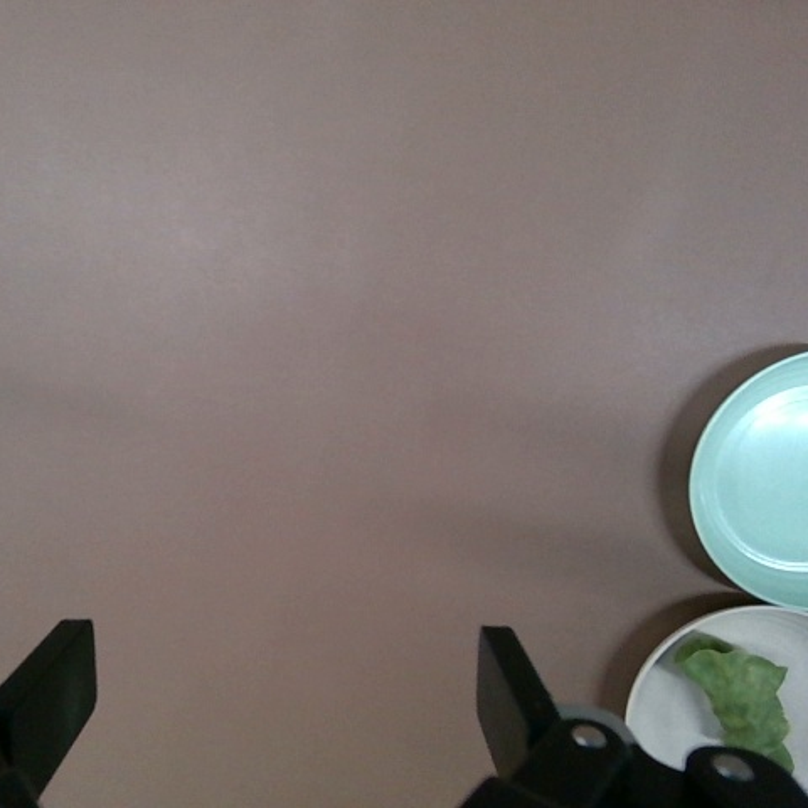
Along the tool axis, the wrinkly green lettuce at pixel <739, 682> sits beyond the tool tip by 285 mm.
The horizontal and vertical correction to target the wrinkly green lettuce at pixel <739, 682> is 303 mm to the right and 157 mm down.
